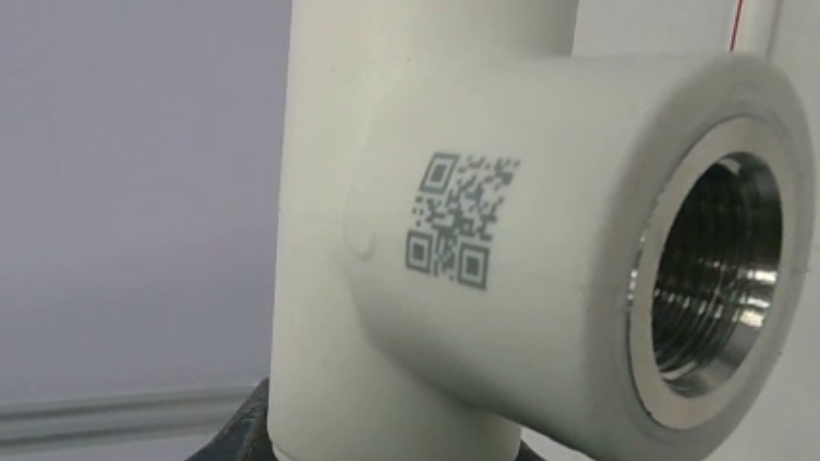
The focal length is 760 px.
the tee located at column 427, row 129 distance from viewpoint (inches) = 3
